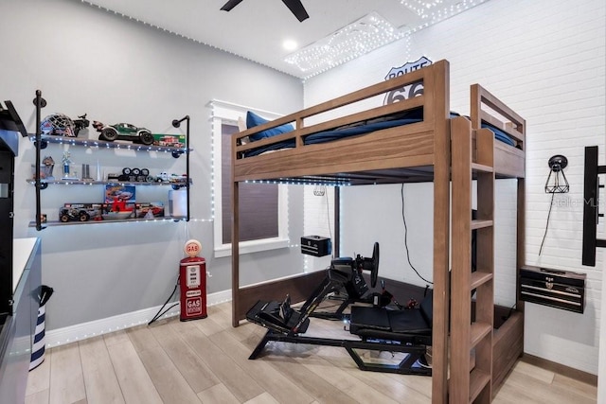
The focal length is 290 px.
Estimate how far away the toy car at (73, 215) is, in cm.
229.5
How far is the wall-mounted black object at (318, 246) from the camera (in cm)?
345.0
